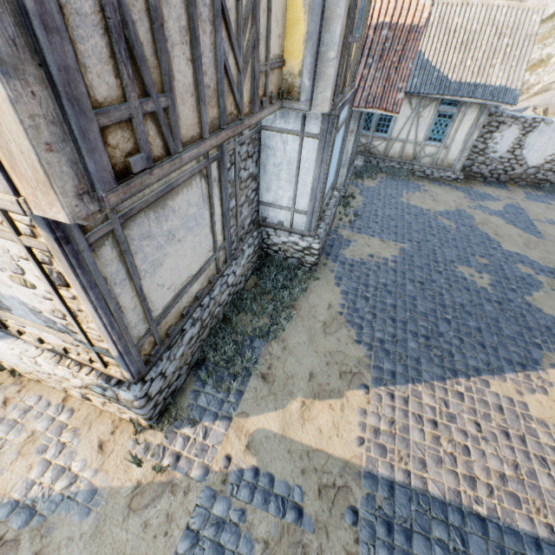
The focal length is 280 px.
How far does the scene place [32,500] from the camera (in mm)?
3867

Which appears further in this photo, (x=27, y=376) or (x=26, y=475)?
(x=27, y=376)

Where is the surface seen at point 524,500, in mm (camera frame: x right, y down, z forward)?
(3785, 3426, 4258)

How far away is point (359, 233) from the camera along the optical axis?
9609 mm

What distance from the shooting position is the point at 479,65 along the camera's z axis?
11.4m

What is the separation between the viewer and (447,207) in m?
11.6

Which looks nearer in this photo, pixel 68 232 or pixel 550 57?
pixel 68 232

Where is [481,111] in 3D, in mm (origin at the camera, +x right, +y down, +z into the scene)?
(8757, -7120, 11898)

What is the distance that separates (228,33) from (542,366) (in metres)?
8.42

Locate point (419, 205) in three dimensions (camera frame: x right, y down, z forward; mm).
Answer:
(5888, -2971, 11523)

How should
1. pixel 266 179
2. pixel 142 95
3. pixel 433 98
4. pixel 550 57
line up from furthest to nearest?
pixel 550 57, pixel 433 98, pixel 266 179, pixel 142 95

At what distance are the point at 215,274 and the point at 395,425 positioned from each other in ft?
14.6

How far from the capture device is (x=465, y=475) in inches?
175

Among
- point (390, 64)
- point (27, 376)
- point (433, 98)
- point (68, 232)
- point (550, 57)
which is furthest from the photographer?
point (550, 57)

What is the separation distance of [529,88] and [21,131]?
29.9 m

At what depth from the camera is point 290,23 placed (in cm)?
441

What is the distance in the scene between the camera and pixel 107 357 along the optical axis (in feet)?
13.0

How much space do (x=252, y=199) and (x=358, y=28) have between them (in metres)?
4.23

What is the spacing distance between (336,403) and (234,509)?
230 centimetres

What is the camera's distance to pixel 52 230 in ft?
7.75

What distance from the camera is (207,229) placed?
16.4 feet

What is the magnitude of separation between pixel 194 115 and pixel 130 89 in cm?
92
